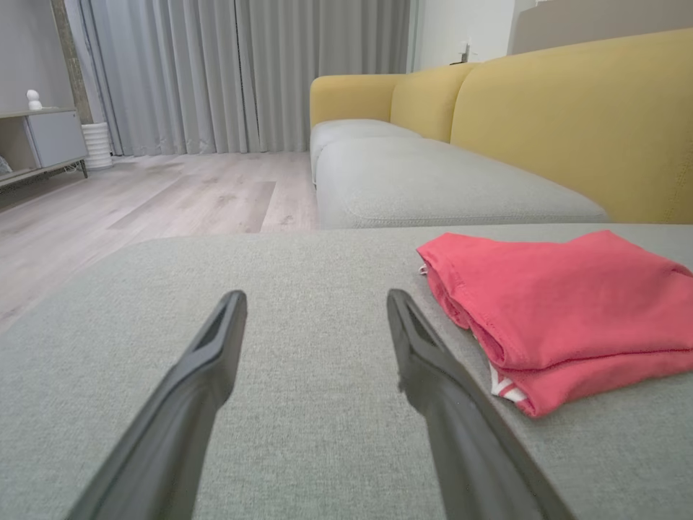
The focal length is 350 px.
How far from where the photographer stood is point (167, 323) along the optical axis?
277 mm

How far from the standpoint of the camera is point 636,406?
0.707 ft

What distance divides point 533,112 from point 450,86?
0.704 m

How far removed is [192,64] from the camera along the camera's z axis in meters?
3.268

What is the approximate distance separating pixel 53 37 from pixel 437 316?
3.741 meters

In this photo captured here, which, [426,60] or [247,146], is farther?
[247,146]

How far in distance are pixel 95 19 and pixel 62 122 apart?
1.519 m

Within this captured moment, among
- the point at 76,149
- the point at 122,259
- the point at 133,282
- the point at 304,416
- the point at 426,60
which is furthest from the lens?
the point at 426,60

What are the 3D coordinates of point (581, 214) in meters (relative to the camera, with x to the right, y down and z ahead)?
(0.447, -0.086, 0.707)

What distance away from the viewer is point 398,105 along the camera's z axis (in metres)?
2.542

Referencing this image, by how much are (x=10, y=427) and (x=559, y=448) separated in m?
0.322

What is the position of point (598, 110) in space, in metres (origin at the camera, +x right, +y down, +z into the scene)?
(0.561, -0.334, 0.831)

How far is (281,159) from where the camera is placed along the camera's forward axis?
3.224 metres

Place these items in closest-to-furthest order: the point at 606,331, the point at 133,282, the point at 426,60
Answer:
1. the point at 606,331
2. the point at 133,282
3. the point at 426,60

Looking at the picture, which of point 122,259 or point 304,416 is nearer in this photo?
point 304,416

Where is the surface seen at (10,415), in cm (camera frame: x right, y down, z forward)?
(-21.5, 10.0, 19.7)

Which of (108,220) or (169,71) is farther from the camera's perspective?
(169,71)

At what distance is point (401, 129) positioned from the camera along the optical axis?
6.627 ft

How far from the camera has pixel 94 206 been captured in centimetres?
185.5

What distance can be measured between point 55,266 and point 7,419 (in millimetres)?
1289

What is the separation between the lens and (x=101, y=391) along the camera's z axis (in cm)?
21.4

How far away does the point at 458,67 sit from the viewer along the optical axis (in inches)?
67.44

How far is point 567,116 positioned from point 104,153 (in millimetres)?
3222
